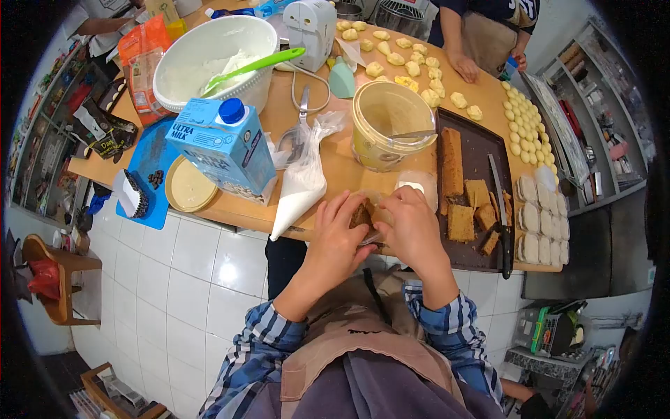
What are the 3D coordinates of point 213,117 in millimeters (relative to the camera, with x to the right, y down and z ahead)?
(-125, -96, 178)

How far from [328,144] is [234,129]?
24.1 centimetres

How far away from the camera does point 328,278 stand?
27.5 centimetres

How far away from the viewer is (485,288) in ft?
3.500

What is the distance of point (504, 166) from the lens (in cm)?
42.9

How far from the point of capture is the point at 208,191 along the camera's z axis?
343 mm

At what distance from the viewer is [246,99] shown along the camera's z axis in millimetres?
260

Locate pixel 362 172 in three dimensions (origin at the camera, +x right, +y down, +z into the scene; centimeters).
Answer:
(5.0, -7.1, 39.0)

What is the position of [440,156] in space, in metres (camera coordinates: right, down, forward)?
(0.220, -0.114, 0.400)

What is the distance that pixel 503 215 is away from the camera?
1.247ft

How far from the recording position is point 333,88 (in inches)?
16.69

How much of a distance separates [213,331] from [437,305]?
3.778 feet

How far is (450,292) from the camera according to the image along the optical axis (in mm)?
244

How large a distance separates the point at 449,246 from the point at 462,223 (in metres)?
0.052

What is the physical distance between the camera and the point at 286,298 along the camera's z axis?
289 mm

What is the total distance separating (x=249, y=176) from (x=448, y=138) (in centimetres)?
38.3

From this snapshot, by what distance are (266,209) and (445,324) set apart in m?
0.341

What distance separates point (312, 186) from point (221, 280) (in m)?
0.922

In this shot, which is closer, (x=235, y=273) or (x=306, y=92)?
(x=306, y=92)
